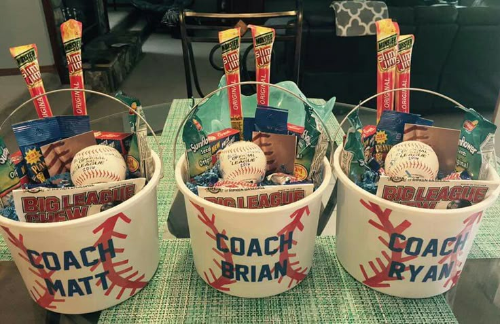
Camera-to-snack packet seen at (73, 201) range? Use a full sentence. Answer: The picture puts the snack packet seen at (73, 201) at a depth of 31.4 inches.
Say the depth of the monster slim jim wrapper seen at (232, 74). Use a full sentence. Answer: The distance between the lens and the monster slim jim wrapper seen at (232, 74) is 36.0 inches.
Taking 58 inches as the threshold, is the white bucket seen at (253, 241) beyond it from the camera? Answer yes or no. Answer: No
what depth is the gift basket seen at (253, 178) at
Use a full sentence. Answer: The gift basket seen at (253, 178) appears at a camera distance of 34.9 inches.
